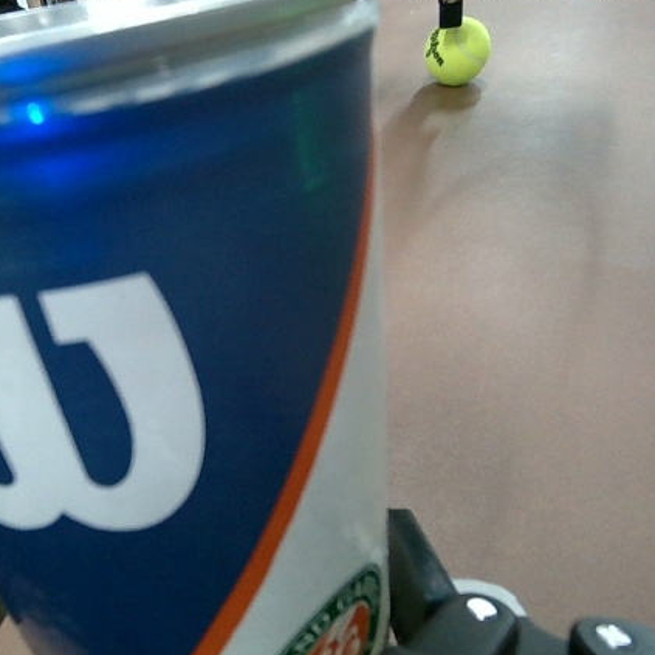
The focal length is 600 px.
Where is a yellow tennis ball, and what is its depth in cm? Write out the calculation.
Location: (459, 51)
Opposite edges: (437, 29), (479, 71)
Apparent span = √((479 − 437)² + (71 − 29)²) = 59 px
True span ≈ 6.6 cm
Depth = focal length × true span ÷ apparent span = 600 × 6.6 ÷ 59 = 67.1 cm
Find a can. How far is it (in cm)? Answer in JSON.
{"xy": [79, 225], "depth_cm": 6.3}
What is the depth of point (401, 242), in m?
0.421
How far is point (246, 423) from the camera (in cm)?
7.7
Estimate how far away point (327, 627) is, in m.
0.101
